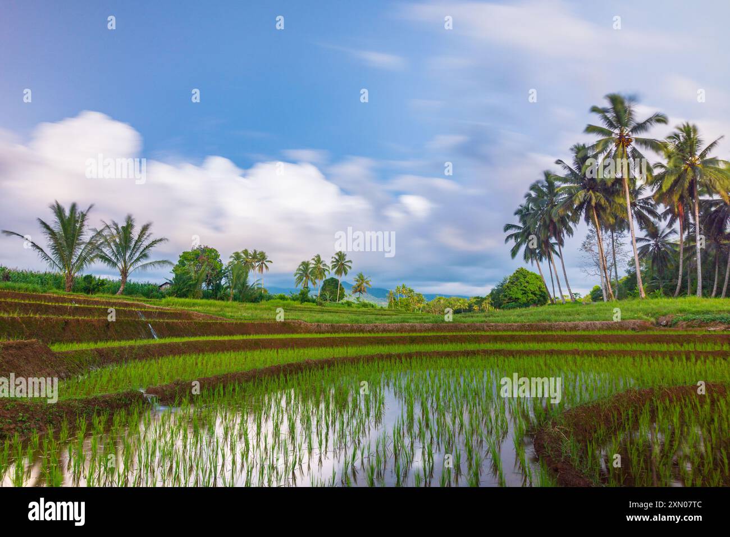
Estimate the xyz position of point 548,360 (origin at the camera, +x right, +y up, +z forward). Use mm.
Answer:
(4148, -2090, 9273)

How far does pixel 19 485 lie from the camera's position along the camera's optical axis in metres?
3.12

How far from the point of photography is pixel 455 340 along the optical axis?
45.1 ft

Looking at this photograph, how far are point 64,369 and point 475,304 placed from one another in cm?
6702

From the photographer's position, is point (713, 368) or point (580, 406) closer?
point (580, 406)

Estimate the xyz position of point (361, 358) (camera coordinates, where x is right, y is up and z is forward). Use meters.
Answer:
(-0.09, -2.17, 9.92)

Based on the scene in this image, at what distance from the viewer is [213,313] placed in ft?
67.2

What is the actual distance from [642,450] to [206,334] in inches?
502

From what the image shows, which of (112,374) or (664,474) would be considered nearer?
(664,474)

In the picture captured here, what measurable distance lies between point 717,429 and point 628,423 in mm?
850

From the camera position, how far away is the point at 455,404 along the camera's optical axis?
575cm

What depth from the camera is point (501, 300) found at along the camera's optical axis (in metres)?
47.9

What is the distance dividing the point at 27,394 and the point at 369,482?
537 cm

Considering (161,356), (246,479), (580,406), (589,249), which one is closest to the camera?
(246,479)

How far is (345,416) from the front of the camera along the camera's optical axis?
214 inches

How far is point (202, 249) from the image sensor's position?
53.4m

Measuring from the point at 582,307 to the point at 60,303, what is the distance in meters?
29.1

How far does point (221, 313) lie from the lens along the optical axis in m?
20.6

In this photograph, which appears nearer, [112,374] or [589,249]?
[112,374]

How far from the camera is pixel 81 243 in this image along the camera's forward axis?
2345 cm

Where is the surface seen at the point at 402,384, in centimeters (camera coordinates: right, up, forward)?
(67, -209, 738)

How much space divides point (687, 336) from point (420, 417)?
39.9 ft

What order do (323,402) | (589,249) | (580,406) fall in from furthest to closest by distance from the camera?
(589,249), (323,402), (580,406)
